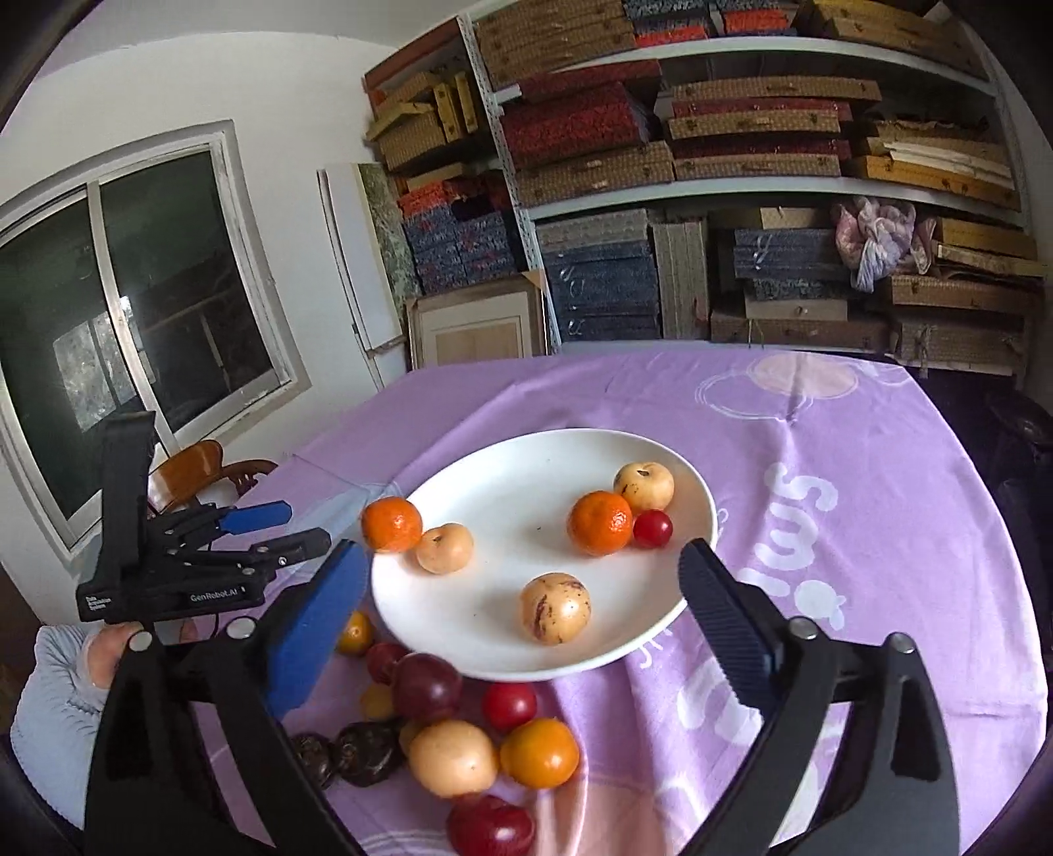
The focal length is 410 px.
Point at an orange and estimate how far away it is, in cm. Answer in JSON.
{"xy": [393, 524], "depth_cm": 27.8}
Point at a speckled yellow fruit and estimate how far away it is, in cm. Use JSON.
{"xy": [555, 607], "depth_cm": 21.2}
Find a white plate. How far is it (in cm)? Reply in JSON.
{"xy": [527, 473], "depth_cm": 38.2}
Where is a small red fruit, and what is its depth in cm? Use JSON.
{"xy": [652, 529], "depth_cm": 25.9}
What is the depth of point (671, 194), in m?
1.008
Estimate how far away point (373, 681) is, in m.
0.211
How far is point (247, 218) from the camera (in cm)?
108.4
